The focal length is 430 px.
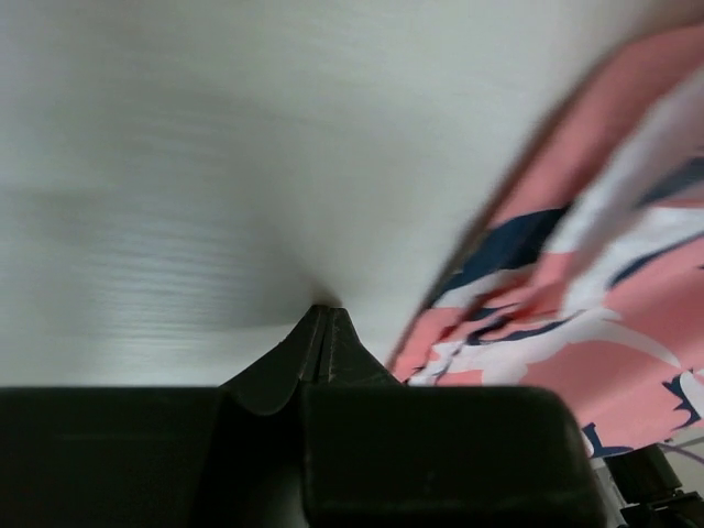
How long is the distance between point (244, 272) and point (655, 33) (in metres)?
0.106

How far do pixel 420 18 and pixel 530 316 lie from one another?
0.388 ft

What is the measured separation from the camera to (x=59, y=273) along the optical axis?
104 mm

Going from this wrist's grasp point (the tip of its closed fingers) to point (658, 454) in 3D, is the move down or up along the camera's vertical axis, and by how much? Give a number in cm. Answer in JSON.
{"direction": "down", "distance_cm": 19.9}

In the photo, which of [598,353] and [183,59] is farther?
[598,353]

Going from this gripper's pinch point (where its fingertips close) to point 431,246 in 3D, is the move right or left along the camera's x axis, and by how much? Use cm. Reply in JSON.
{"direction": "right", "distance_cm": 3.0}

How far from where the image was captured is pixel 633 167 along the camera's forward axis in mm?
108

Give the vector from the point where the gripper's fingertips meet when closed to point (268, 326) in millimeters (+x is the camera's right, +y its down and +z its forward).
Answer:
(-20, 4, -6)

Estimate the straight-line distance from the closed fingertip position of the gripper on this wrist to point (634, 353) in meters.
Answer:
0.146

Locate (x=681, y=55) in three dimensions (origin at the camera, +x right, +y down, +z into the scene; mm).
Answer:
(69, -42, 89)

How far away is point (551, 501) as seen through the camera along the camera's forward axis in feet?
0.095

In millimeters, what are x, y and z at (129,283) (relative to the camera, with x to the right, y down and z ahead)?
(-57, 5, 112)

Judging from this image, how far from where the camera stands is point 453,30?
0.247 feet

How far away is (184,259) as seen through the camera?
109mm

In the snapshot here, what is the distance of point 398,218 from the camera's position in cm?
11.2

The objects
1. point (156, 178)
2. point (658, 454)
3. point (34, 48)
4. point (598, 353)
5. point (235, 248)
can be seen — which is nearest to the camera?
point (34, 48)

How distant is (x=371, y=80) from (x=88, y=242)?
72mm

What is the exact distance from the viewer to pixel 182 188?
92 mm

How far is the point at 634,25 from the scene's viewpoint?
0.084 m

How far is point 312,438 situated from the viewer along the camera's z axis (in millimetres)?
32

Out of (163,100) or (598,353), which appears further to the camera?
(598,353)

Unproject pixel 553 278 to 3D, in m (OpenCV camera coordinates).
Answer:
(0.068, 0.005, 0.140)

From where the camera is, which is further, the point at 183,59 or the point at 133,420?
the point at 183,59

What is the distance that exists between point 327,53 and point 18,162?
0.199 ft

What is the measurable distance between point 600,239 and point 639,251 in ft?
0.055

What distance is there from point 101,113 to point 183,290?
0.055m

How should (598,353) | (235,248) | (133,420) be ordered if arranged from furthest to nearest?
(598,353)
(235,248)
(133,420)
